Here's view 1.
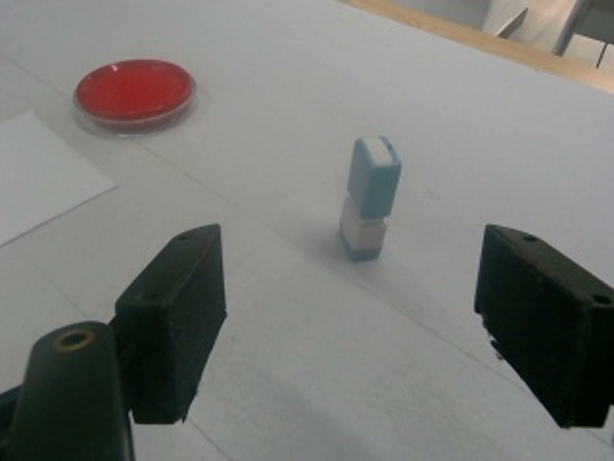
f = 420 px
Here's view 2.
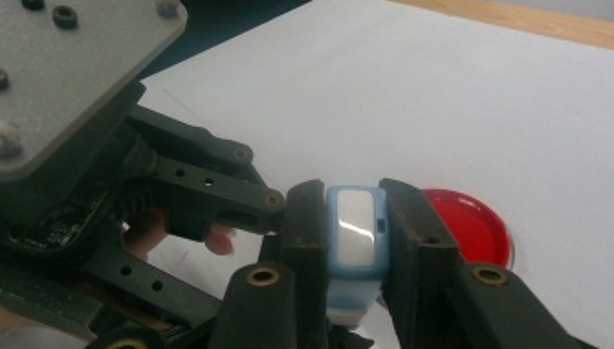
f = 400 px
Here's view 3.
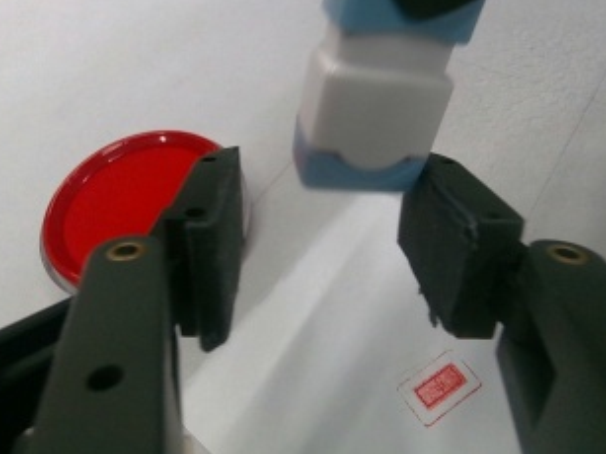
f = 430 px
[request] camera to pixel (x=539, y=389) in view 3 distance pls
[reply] I'd say 2.8 in.
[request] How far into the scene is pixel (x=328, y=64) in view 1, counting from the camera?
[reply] The camera is 13.9 in from pixel (x=328, y=64) in view 1.
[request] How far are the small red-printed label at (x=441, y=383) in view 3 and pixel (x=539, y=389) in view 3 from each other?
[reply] 2.4 in or so.
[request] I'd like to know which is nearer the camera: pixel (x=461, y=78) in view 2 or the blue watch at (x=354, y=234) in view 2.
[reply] The blue watch at (x=354, y=234) in view 2 is closer to the camera.
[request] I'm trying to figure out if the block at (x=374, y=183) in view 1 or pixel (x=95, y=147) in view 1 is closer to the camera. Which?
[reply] Pretty sure it's the block at (x=374, y=183) in view 1.
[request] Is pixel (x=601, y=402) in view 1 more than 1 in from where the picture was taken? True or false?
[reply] true
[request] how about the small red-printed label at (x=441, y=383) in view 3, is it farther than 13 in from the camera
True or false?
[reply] false
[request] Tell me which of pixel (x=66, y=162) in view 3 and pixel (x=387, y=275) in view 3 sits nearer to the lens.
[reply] Pixel (x=387, y=275) in view 3 is nearer.
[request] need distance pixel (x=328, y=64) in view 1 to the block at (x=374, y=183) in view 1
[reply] It comes to 8.6 in.
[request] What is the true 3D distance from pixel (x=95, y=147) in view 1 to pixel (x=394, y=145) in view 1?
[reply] I get 7.6 in.
